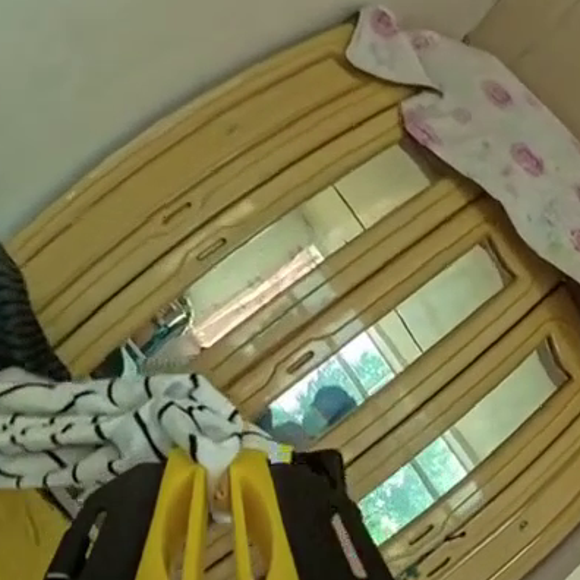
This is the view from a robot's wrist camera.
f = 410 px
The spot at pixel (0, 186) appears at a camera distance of 1.062 meters.
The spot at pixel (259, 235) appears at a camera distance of 1.401 meters.
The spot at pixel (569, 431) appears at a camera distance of 1.366 meters.
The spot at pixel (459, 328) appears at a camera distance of 1.441 meters.
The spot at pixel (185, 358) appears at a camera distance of 1.259 meters.
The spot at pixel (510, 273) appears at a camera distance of 1.519 meters.
